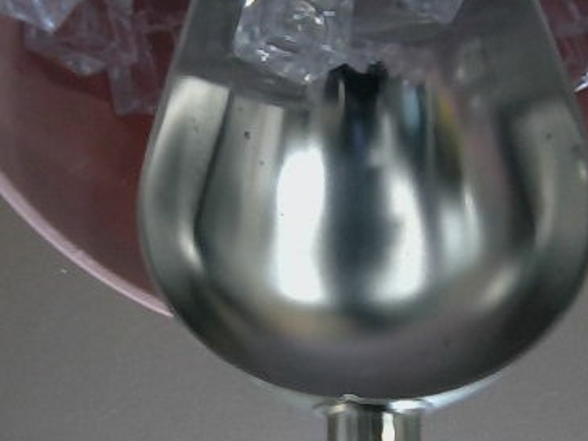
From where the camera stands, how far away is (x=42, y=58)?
20.9 cm

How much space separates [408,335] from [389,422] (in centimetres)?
2.1

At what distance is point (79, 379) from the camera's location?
0.952 feet

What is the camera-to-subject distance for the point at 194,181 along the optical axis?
0.156 m

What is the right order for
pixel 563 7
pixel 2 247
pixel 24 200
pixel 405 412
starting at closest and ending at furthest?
1. pixel 405 412
2. pixel 24 200
3. pixel 563 7
4. pixel 2 247

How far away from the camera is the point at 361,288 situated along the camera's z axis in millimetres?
142

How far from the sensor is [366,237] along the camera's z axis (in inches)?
5.71

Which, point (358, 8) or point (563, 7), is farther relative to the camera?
point (563, 7)

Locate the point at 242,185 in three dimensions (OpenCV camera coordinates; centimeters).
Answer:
(-1.0, -0.7, 15.3)

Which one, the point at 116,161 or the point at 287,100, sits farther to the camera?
the point at 116,161

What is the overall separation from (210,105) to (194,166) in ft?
0.047

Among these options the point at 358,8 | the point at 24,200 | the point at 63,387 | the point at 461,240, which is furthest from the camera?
the point at 63,387

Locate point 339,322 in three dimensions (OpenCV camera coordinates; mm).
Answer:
(9, 19, 140)

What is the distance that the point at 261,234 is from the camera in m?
0.148

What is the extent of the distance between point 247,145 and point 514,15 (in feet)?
0.227

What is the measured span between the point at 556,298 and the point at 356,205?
0.148 feet

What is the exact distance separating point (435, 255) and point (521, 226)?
0.066ft

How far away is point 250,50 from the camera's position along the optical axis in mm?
165

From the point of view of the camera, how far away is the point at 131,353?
289mm

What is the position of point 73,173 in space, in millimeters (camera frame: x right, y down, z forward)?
(-60, -13, 207)

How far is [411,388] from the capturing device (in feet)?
0.429

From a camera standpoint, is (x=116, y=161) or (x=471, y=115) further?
(x=116, y=161)

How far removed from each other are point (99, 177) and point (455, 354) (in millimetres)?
120
